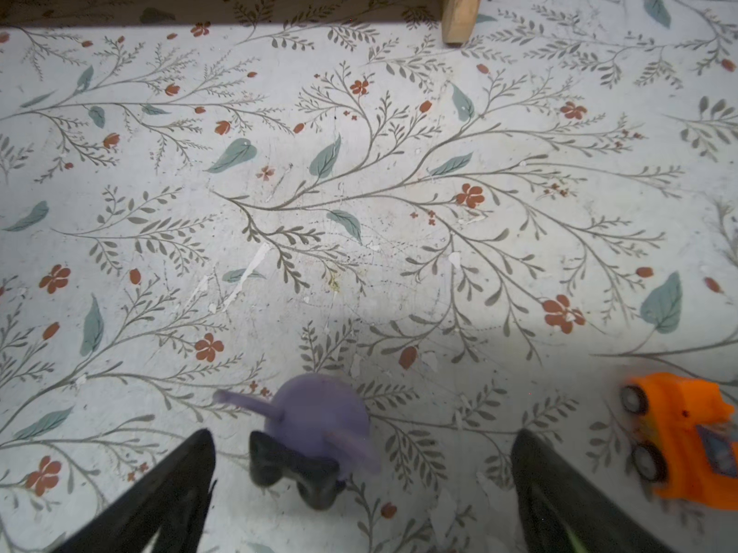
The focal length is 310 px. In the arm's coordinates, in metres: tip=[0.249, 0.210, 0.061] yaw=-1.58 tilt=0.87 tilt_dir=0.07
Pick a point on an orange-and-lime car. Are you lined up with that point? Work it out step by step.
Orange-and-lime car: at (707, 463)
Spot straight below the gripper: (360, 445)
Gap right in the picture ≈ 0.122 m
Gap up in the picture ≈ -0.007 m
Picture right, in the arm's axes = (cos(yaw), sin(yaw)) = (cos(-1.58), sin(-1.58)) = (-0.009, -1.000)
Picture up, in the arm's axes = (-sin(yaw), cos(yaw)) = (1.000, -0.009)
Move = gap right × picture right + gap up × picture up = 0.122 × (-0.009, -1.000) + (-0.007) × (1.000, -0.009) = (-0.008, -0.122) m
Goal = tip + move = (0.249, 0.210) + (-0.008, -0.122) = (0.241, 0.088) m
Distance to move = √((-0.008)² + (-0.122)²) = 0.122 m
Lined up (within 0.02 m)? 0.122 ≥ 0.02, so no
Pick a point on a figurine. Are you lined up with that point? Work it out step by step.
Figurine: at (311, 446)
Spot straight below the gripper: (360, 445)
Gap right in the picture ≈ -0.015 m
Gap up in the picture ≈ 0.000 m
Picture right, in the arm's axes = (cos(yaw), sin(yaw)) = (cos(-1.58), sin(-1.58)) = (-0.009, -1.000)
Picture up, in the arm's axes = (-sin(yaw), cos(yaw)) = (1.000, -0.009)
Move = gap right × picture right + gap up × picture up = -0.015 × (-0.009, -1.000) + 0.000 × (1.000, -0.009) = (0.000, 0.015) m
Goal = tip + move = (0.249, 0.210) + (0.000, 0.015) = (0.249, 0.225) m
Distance to move = √(0.000² + 0.015²) = 0.015 m
Lined up (within 0.02 m)? 0.015 < 0.02, so yes
